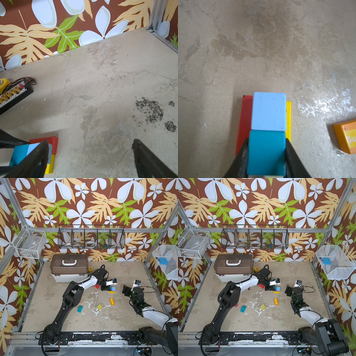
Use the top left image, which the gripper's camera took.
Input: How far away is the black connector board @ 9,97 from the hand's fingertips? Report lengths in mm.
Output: 339 mm
